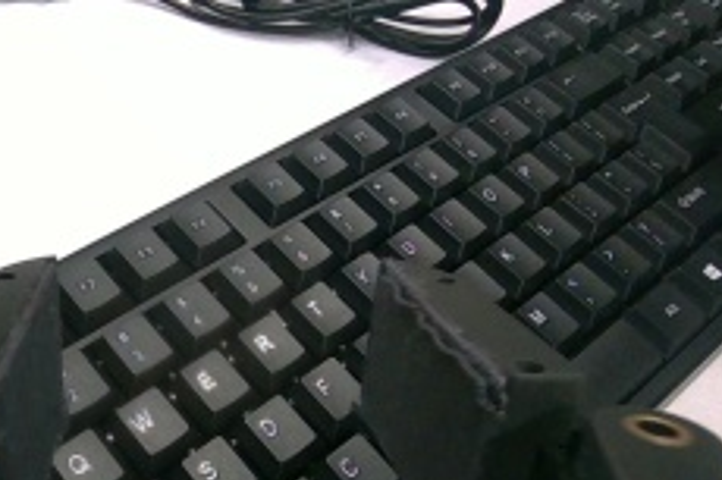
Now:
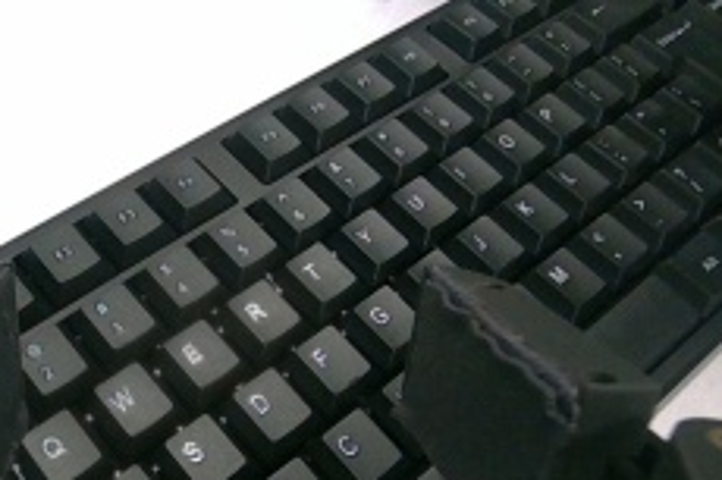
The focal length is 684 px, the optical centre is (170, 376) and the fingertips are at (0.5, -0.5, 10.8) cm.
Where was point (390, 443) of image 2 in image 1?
[387, 466]
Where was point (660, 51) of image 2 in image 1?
[625, 119]
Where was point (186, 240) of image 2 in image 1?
[200, 275]
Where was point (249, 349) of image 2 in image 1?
[258, 378]
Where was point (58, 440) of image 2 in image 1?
[82, 457]
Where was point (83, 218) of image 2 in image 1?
[104, 252]
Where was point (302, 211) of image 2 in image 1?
[306, 253]
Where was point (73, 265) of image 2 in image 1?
[96, 296]
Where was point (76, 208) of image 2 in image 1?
[98, 243]
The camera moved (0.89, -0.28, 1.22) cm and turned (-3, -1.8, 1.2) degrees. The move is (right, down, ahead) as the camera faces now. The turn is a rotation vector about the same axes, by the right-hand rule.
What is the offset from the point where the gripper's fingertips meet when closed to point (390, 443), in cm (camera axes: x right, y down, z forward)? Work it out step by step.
Same point in image 1: (387, 466)
Lens distortion: small
Corrected for the turn = (387, 466) rotated by (3, 1.8, -1.2) degrees = (411, 426)
Shift in x = 411 - 390 = 21 px
Pixels from centre = 411 - 170 = 241 px
Depth = (focal length * move right - pixels from centre * move ahead) / shift = (684 * 0.89 - 241 * 1.22) / 21 = (608.76 - 294.02) / 21 = 314.74 / 21 = 15.0 cm
Right of the camera = (x - centre x) * depth / focal length = (390 - 170) * 15.0 / 684 = 4.8 cm
Down from the camera = (y - centre y) * depth / focal length = (443 - 376) * 15.0 / 684 = 1.5 cm
From the fingertips = (right, down, depth) - fingertips = (4.8, 1.5, 15.0) - (0.5, -0.5, 10.8) = (4.3, 2.0, 4.2) cm
If I closed now, would that point be between the fingertips? no
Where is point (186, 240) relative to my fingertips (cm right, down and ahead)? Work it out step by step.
Same point in image 1: (200, 275)
Lens distortion: small
Corrected for the turn = (200, 275) rotated by (3, 1.8, -1.2) degrees = (219, 237)
Shift in x = 219 - 186 = 33 px
Pixels from centre = 219 - 170 = 49 px
Depth = (focal length * move right - pixels from centre * move ahead) / shift = (684 * 0.89 - 49 * 1.22) / 33 = (608.76 - 59.78) / 33 = 548.98 / 33 = 16.6 cm
Right of the camera = (x - centre x) * depth / focal length = (186 - 170) * 16.6 / 684 = 0.4 cm
Down from the camera = (y - centre y) * depth / focal length = (240 - 376) * 16.6 / 684 = -3.3 cm
From the fingertips = (right, down, depth) - fingertips = (0.4, -3.3, 16.6) - (0.5, -0.5, 10.8) = (-0.1, -2.8, 5.8) cm
If I closed now, would that point be between the fingertips? no
